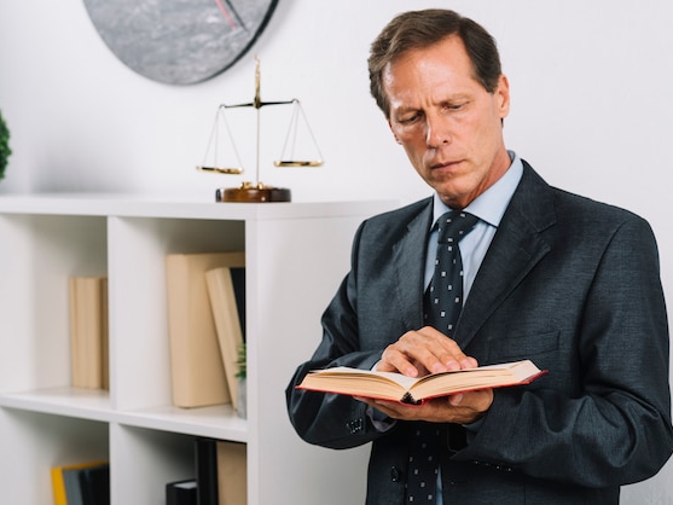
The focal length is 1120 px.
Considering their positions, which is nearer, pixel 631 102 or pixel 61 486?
pixel 631 102

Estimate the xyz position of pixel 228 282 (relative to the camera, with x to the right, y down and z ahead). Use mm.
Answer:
(-226, 62, 2357)

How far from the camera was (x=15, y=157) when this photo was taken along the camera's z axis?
3.21 metres

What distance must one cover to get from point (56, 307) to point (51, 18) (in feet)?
2.85

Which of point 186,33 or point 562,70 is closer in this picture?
point 562,70

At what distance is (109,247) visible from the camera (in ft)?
7.81

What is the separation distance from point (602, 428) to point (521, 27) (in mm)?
978

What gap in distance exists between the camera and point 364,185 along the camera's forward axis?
2509mm

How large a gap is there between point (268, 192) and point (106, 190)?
2.78 ft

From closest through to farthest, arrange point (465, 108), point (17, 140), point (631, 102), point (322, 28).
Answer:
point (465, 108)
point (631, 102)
point (322, 28)
point (17, 140)

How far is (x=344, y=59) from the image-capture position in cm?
252

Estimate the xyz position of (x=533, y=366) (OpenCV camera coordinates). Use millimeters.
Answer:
(268, 155, 1518)

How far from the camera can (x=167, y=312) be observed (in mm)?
2449

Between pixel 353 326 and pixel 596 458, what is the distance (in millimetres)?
561

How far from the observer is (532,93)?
2218 mm

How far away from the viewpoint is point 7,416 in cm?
264

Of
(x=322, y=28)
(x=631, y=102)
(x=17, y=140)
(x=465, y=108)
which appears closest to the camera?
(x=465, y=108)

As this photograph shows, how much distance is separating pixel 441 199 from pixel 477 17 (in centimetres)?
60

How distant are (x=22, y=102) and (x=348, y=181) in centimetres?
115

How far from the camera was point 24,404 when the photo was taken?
2.56 metres

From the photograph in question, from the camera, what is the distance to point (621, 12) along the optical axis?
2096mm

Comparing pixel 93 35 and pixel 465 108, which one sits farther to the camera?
pixel 93 35

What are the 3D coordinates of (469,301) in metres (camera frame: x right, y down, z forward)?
(0.20, 0.08, 1.71)
